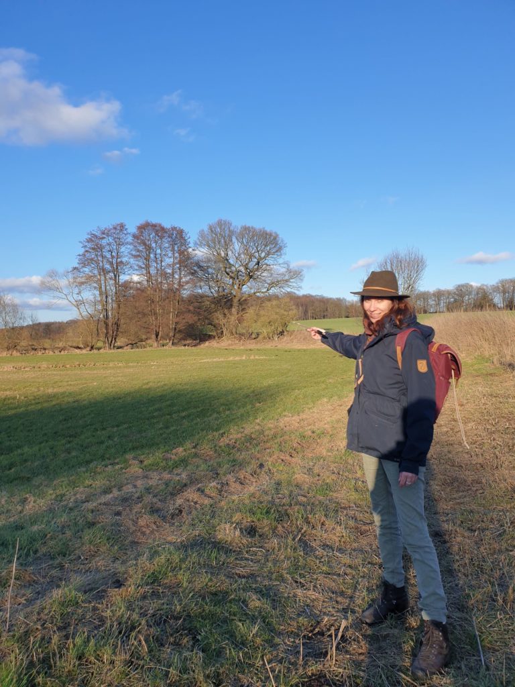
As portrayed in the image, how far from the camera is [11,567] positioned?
3428 millimetres

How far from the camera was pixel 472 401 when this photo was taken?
366 inches

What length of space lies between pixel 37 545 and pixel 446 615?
3.46m

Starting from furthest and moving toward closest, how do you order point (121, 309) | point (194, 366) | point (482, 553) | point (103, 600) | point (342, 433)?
point (121, 309)
point (194, 366)
point (342, 433)
point (482, 553)
point (103, 600)

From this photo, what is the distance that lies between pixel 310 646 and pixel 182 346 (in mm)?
51071

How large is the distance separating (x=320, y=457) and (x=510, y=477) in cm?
280

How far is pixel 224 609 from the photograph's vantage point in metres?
2.69

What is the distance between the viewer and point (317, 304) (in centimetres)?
6378

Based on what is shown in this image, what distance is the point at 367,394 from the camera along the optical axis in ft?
9.16

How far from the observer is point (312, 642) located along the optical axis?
2.48 m

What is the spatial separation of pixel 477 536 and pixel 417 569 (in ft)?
5.05

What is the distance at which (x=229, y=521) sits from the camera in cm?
416

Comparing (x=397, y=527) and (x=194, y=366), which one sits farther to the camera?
(x=194, y=366)

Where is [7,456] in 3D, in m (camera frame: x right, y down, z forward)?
(-4.87, 2.20, 8.20)

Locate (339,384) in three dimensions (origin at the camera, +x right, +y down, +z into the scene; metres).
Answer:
(3.31, 1.64, 16.98)

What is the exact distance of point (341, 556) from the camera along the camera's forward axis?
11.3 ft

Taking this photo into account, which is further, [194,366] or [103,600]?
[194,366]

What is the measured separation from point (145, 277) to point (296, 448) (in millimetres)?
47425

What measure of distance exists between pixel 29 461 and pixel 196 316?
150 feet

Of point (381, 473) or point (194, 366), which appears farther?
point (194, 366)

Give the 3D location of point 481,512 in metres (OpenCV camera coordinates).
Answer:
(2.17, 1.64, 4.09)

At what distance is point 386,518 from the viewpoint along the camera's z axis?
2857 mm

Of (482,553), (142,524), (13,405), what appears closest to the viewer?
(482,553)
